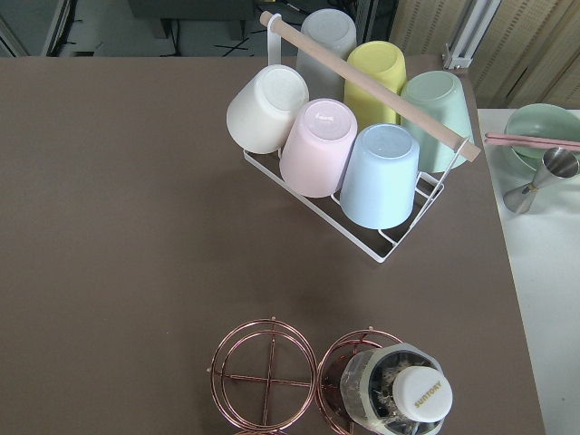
i need the depth for point (236, 387)
[cm]
Answer:
44.2 cm
Measure how far point (217, 278) and point (526, 19) are from each other. [cm]
Answer:
94.0 cm
Please identify which of point (563, 65) and point (376, 109) is nearest the camera.
Answer:
point (376, 109)
From the camera's point of view, is point (526, 19) or point (217, 278) farther away?
Answer:
point (526, 19)
From the camera's point of view, is point (430, 377) or point (532, 285) farther away?
Answer:
point (532, 285)
What's the straight distance from point (376, 109) over to point (430, 377) in cm?
Answer:
27.2 cm
